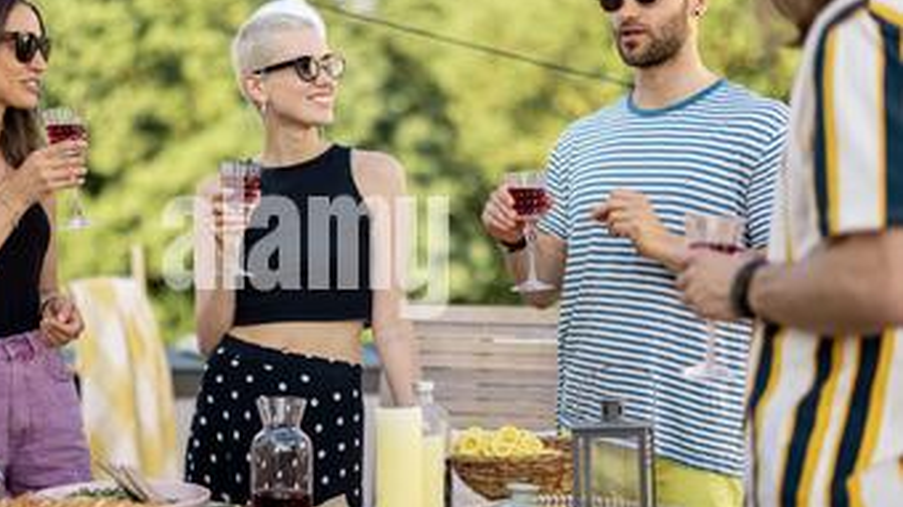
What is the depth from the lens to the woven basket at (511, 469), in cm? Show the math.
Opposite edges: (453, 470), (571, 460)
Actual size across the line of sight ≈ 21.0 cm
Size in pixels = √((571 - 453)² + (470 - 460)²) = 118 px
Focal length ≈ 1520 px
Distance from the camera = focal length × actual size / size in pixels = 1520 × 21.0 / 118 = 270.5 cm
